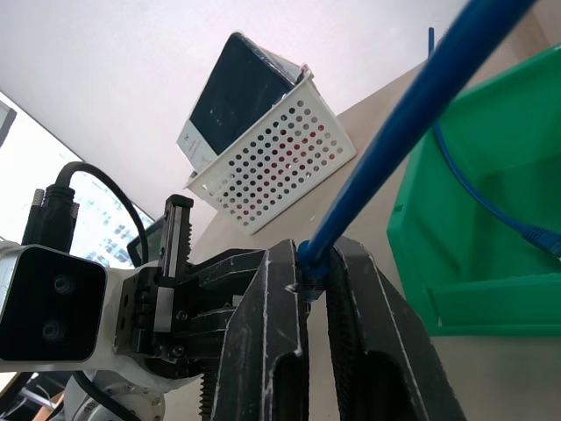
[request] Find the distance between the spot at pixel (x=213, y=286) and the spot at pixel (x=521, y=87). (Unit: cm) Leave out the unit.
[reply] 24
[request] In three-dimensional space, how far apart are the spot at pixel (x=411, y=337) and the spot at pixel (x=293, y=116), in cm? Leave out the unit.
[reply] 44
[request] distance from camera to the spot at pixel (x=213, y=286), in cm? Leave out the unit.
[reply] 16
